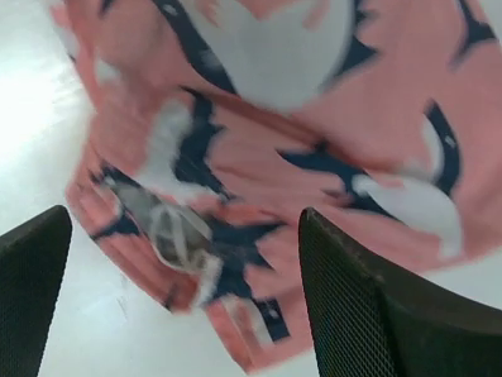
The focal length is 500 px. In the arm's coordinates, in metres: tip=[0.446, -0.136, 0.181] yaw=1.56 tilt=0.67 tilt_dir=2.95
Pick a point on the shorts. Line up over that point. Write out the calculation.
Shorts: pixel (304, 66)
Where the gripper would land: (161, 142)
Error right in the picture ≈ 0.072 m
Error up in the picture ≈ 0.039 m
Picture right, in the arm's axes = (cos(yaw), sin(yaw)) = (cos(1.56), sin(1.56)) = (0.011, 1.000)
Picture up, in the arm's axes = (-sin(yaw), cos(yaw)) = (-1.000, 0.011)
Move = error right × picture right + error up × picture up = 0.072 × (0.011, 1.000) + 0.039 × (-1.000, 0.011) = (-0.038, 0.072) m
Target = tip + move = (0.446, -0.136) + (-0.038, 0.072) = (0.408, -0.064) m
Distance to move = √((-0.038)² + 0.072²) = 0.081 m
Lined up before moving (within 0.02 m)? 0.081 ≥ 0.02, so no
